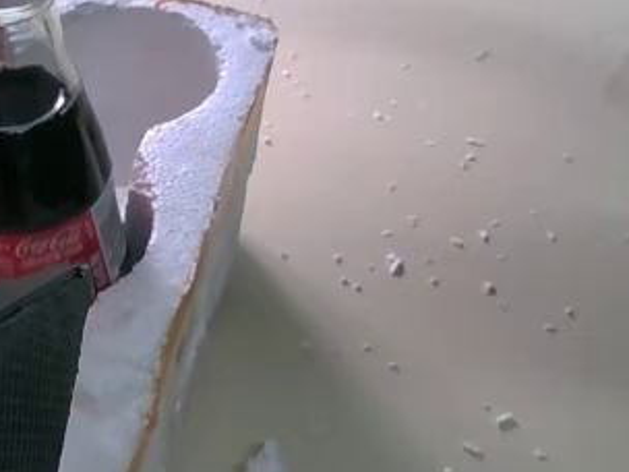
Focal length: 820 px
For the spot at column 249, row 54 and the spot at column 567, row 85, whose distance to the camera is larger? the spot at column 567, row 85
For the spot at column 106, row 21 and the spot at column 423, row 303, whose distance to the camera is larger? the spot at column 423, row 303
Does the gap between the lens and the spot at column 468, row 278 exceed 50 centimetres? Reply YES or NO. NO
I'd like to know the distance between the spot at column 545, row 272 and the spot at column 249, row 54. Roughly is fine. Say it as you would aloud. seventeen centimetres
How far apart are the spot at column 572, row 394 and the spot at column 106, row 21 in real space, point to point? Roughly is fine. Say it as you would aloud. twenty-three centimetres
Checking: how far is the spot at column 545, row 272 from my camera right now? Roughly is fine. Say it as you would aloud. thirty-seven centimetres
